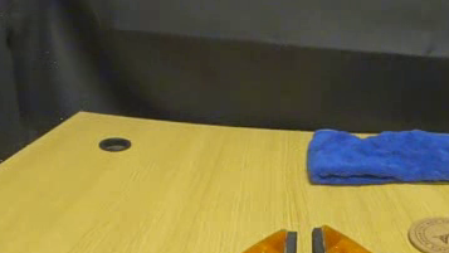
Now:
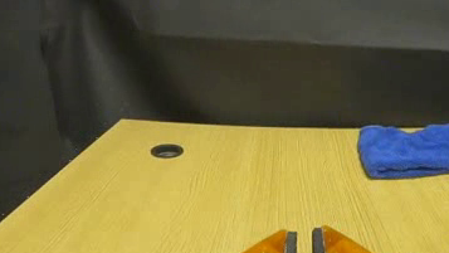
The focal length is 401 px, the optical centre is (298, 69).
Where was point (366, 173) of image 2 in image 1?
[309, 178]
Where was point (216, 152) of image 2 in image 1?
[164, 149]
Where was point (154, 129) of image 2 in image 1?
[107, 122]
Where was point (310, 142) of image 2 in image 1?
[259, 144]
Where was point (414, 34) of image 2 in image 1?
[373, 36]
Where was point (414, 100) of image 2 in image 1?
[371, 104]
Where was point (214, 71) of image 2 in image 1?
[170, 67]
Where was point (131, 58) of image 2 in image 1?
[91, 52]
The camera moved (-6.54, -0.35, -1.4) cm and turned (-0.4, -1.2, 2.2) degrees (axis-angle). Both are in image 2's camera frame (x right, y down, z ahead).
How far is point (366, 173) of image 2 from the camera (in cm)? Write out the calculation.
Same point in image 1: (309, 178)
Lens distortion: too large to triangulate
Depth ≈ 55.6 cm
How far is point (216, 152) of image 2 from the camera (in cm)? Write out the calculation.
Same point in image 1: (164, 149)
Lens distortion: too large to triangulate
Depth ≈ 61.4 cm
